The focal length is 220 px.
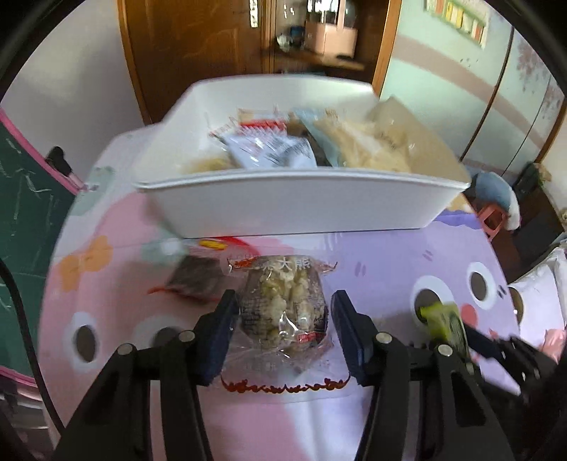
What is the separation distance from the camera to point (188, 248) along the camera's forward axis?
0.200 metres

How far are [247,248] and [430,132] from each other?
0.864ft

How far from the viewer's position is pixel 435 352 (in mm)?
60

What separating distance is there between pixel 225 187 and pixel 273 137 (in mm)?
70

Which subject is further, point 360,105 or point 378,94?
point 378,94

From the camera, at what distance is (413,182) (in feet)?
0.485

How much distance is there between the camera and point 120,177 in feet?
0.869

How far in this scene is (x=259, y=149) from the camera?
17.5 centimetres

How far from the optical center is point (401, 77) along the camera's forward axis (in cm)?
58.4

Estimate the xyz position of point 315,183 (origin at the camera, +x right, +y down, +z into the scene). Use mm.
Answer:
(23, -40, 148)

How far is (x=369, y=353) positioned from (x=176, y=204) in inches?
6.23

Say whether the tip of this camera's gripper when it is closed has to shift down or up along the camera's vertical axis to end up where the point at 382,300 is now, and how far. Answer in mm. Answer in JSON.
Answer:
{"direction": "down", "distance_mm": 21}

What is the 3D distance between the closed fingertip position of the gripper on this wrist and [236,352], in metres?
0.046

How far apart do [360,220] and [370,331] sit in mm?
136

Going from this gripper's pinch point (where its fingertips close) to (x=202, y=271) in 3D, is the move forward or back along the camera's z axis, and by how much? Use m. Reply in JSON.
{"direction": "forward", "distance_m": 0.043}

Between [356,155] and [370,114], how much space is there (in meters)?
0.209

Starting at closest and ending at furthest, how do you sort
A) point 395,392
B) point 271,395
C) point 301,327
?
point 395,392 < point 301,327 < point 271,395

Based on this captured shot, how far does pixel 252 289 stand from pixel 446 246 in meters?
0.248

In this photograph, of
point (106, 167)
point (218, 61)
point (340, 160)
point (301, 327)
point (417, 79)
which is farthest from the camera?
point (218, 61)

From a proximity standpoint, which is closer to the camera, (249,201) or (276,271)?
(276,271)

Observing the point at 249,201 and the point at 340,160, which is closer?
the point at 249,201

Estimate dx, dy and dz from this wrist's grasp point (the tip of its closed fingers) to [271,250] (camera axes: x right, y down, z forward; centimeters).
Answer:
(-0.9, -2.6, 7.7)

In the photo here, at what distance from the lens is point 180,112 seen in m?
0.208

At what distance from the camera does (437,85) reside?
0.579 meters

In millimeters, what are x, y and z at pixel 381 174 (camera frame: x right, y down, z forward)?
(72, -48, 142)

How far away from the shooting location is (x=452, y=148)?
2.902 feet

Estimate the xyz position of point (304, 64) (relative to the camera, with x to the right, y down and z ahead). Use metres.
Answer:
(0.137, -1.077, 1.004)
